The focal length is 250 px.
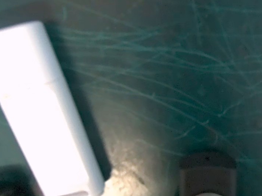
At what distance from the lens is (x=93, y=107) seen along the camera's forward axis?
90mm

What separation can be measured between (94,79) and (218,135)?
0.147 feet

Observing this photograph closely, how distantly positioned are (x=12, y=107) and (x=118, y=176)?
0.04 m

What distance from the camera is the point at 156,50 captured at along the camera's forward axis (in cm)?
7.9

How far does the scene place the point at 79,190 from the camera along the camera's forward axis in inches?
3.65

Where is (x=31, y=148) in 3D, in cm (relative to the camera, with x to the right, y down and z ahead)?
(-3.0, 1.5, 9.2)

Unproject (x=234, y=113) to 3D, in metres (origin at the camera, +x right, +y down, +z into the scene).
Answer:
(0.035, 0.005, 0.078)

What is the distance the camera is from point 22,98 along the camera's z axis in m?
0.09

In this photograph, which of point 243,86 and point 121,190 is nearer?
point 243,86

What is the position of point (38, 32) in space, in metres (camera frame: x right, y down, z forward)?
(-0.026, -0.018, 0.083)

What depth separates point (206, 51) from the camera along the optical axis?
0.07 metres

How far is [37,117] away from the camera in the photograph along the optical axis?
89 millimetres

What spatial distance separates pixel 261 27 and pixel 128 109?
5.0 cm

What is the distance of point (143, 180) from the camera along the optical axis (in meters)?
0.09

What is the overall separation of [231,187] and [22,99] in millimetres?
71

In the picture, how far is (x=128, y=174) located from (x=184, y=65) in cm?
4.3

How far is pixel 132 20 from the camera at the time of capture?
79 mm

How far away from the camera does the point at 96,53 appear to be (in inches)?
3.32
